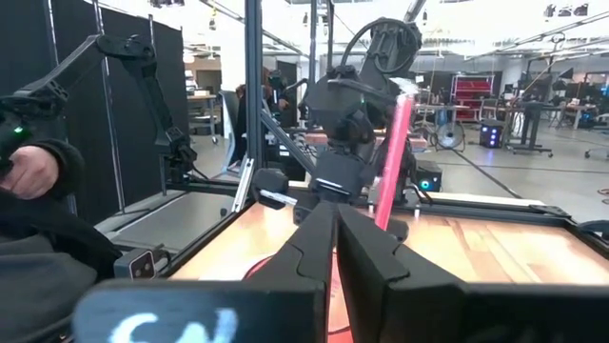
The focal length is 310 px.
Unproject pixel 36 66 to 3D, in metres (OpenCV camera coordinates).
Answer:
(-1.628, -0.635, 1.879)

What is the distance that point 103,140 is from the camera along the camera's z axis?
2.434 meters

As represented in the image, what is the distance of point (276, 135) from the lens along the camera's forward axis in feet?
2.678

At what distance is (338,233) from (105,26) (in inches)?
116.35

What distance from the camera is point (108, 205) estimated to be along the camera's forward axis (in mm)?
2524

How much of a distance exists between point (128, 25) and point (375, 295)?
3.166 m

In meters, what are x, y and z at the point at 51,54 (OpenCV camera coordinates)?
(-1.611, -0.741, 1.971)

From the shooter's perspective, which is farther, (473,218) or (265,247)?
(473,218)

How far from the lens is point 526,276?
501 mm

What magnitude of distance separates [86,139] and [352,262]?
8.985 ft

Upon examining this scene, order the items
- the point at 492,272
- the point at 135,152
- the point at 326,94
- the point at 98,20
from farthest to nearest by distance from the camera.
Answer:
the point at 135,152
the point at 98,20
the point at 492,272
the point at 326,94

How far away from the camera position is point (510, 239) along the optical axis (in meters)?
0.631

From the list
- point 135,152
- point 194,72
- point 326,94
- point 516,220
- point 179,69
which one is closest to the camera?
point 326,94

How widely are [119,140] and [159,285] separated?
2993mm

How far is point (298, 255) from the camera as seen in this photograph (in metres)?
0.068

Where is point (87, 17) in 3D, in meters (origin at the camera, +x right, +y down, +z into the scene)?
(-1.572, -1.111, 2.236)

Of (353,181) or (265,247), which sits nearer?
(353,181)

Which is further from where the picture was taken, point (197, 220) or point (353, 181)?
point (197, 220)

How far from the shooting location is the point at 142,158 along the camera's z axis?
113.07 inches

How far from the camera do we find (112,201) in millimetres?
2566

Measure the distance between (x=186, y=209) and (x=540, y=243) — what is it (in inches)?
105.08

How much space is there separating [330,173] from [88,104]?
255.7 cm

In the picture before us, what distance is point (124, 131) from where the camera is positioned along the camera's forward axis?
263.4 cm
